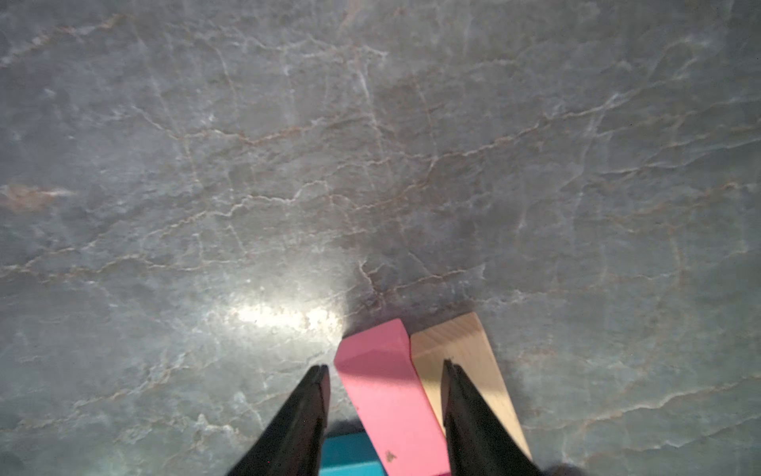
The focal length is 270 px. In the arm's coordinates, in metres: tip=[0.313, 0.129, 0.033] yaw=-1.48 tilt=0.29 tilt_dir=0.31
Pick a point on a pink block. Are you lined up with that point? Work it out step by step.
Pink block: at (383, 395)
Spot straight below the gripper: (383, 379)
Gap right in the image ~ -0.001 m
Gap up in the image ~ -0.006 m
Image right, in the arm's axes = (cos(yaw), sin(yaw)) = (cos(-1.48), sin(-1.48)) = (0.091, -0.996)
Image up, in the arm's axes = (-sin(yaw), cos(yaw)) = (0.996, 0.091)
Move = gap right * image right + gap up * image up = -0.001 * (0.091, -0.996) + (-0.006) * (0.996, 0.091) = (-0.006, 0.000) m
New position = tip + move = (0.313, 0.129) + (-0.006, 0.000) = (0.307, 0.129) m
Length of the move = sqrt((-0.006)**2 + 0.000**2) = 0.006 m
Lined up (within 0.02 m)? 0.006 < 0.02, so yes
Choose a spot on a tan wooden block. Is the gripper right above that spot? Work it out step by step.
Tan wooden block: at (457, 342)
Spot straight below the gripper: (383, 379)
Gap right in the image ~ 0.027 m
Gap up in the image ~ 0.012 m
Image right, in the arm's axes = (cos(yaw), sin(yaw)) = (cos(-1.48), sin(-1.48)) = (0.091, -0.996)
Image up, in the arm's axes = (-sin(yaw), cos(yaw)) = (0.996, 0.091)
Move = gap right * image right + gap up * image up = 0.027 * (0.091, -0.996) + 0.012 * (0.996, 0.091) = (0.014, -0.026) m
New position = tip + move = (0.313, 0.129) + (0.014, -0.026) = (0.327, 0.103) m
Length of the move = sqrt(0.014**2 + (-0.026)**2) = 0.030 m
Lined up (within 0.02 m)? 0.030 >= 0.02, so no
